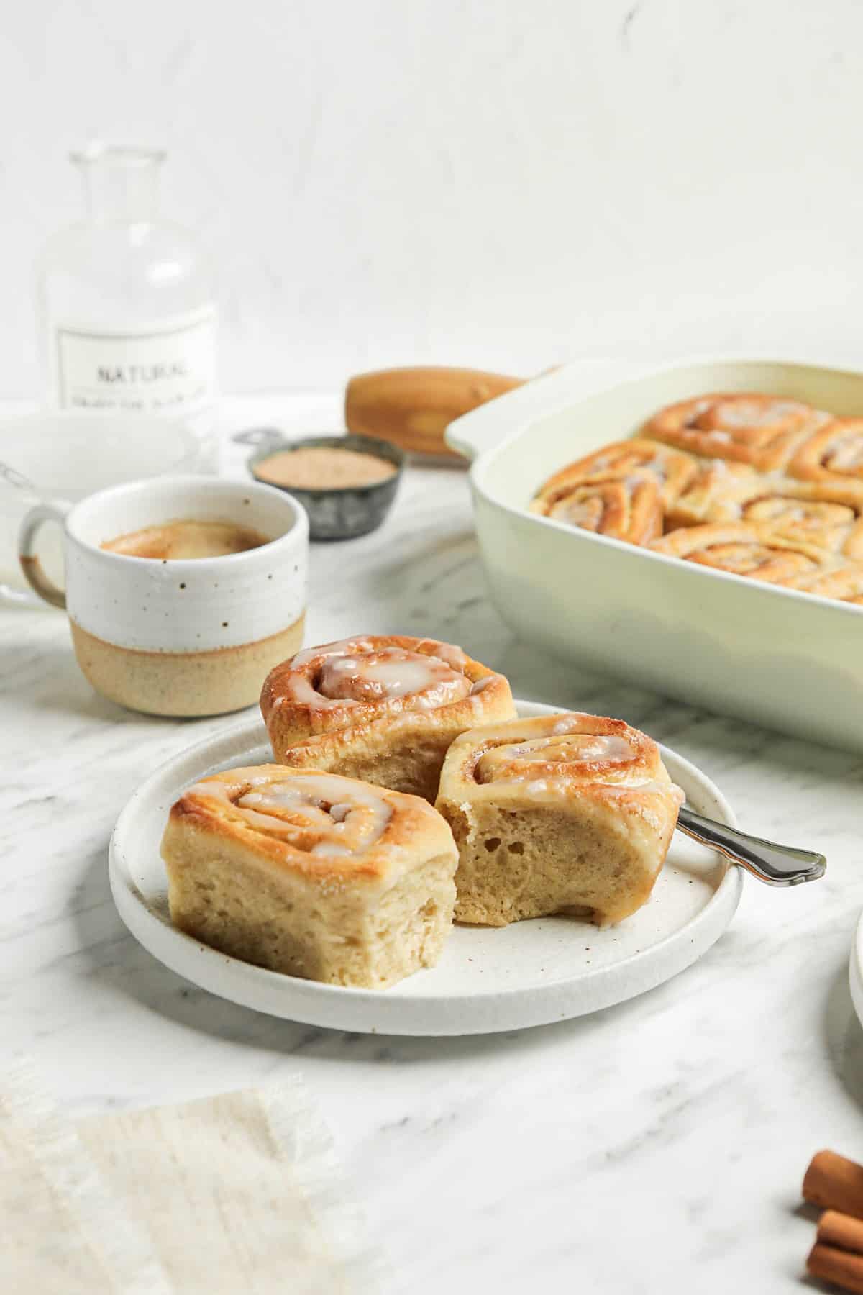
(1) Can the hand, opened 7 cm, get around the white speckled mug at (177, 598)?
Solution: no
(2) What's the glass bottle's width, in cm?
Solution: approx. 8.4 cm
(3) Which would be longer on a tape measure, the white ceramic plate at (472, 956) or the glazed cinnamon roll at (312, 873)?
Solution: the white ceramic plate
